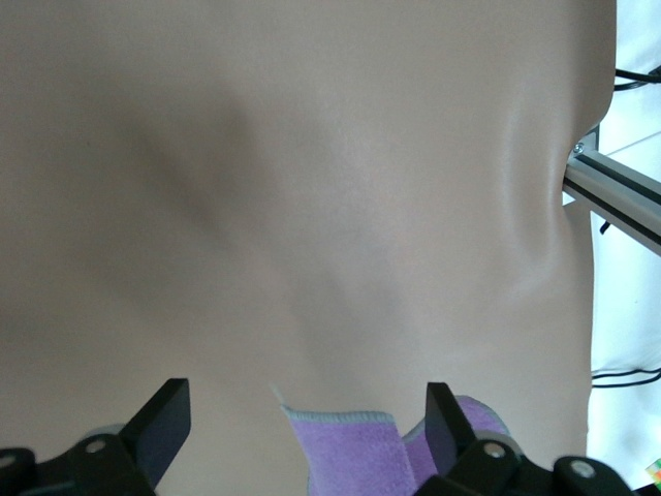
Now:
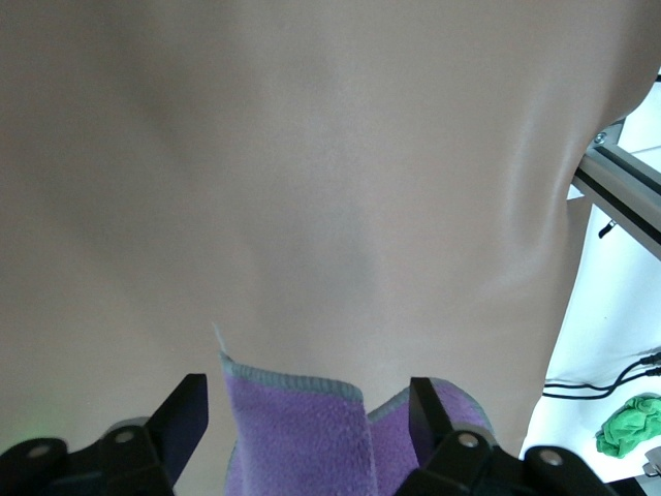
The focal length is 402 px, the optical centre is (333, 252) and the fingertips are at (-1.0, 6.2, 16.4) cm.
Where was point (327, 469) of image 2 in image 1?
[377, 474]
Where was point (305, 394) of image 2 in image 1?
[352, 424]
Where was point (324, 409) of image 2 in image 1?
[367, 433]
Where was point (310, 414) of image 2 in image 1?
[358, 438]
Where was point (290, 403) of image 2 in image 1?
[343, 433]
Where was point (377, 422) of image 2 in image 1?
[416, 437]
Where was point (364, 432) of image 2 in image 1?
[398, 444]
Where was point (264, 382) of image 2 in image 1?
[323, 421]
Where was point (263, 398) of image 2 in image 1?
[324, 432]
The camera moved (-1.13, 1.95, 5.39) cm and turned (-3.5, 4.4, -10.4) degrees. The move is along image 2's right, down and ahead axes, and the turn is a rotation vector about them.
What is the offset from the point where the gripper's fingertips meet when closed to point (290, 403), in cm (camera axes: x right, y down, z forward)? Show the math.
In image 1: (343, 433)
Lens distortion: small
Corrected for the turn = (343, 433) rotated by (3.5, -4.4, 10.4) degrees = (282, 401)
Shift in x = 282 - 290 = -8 px, too small to triangulate
Depth by eye ≈ 15.6 cm
Right of the camera = (x - centre x) * depth / focal length = (290 - 333) * 15.6 / 402 = -1.7 cm
Down from the camera = (y - centre y) * depth / focal length = (403 - 252) * 15.6 / 402 = 5.9 cm
From the fingertips = (right, down, depth) - fingertips = (-1.7, 5.9, 15.6) - (-1.0, 6.2, 16.4) = (-0.7, -0.3, -0.8) cm
If I closed now, would that point be between the fingertips? yes
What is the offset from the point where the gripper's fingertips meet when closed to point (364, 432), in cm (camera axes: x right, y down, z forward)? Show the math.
In image 1: (398, 444)
Lens distortion: small
Corrected for the turn = (398, 444) rotated by (3.5, -4.4, 10.4) degrees = (333, 419)
Shift in x = 333 - 364 = -31 px
Pixels from centre = 333 - 333 = 0 px
Depth = (focal length * move right - pixels from centre * move ahead) / shift = (402 * (-1.13) - 0 * 5.39) / (-31) = (-454.26 - 0) / (-31) = -454.26 / (-31) = 14.7 cm
Right of the camera = (x - centre x) * depth / focal length = (364 - 333) * 14.7 / 402 = 1.1 cm
Down from the camera = (y - centre y) * depth / focal length = (432 - 252) * 14.7 / 402 = 6.6 cm
From the fingertips = (right, down, depth) - fingertips = (1.1, 6.6, 14.7) - (-1.0, 6.2, 16.4) = (2.1, 0.4, -1.7) cm
If I closed now, would that point be between the fingertips? maybe
